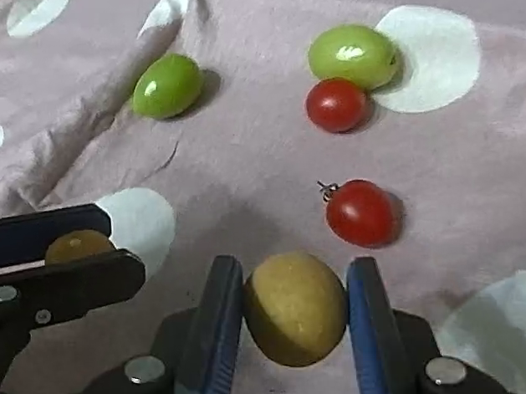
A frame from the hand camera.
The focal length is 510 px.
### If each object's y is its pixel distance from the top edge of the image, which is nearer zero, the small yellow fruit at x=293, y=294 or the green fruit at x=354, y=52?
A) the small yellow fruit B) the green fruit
B

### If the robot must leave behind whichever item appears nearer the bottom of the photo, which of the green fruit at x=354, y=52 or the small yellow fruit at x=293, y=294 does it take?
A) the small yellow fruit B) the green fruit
B

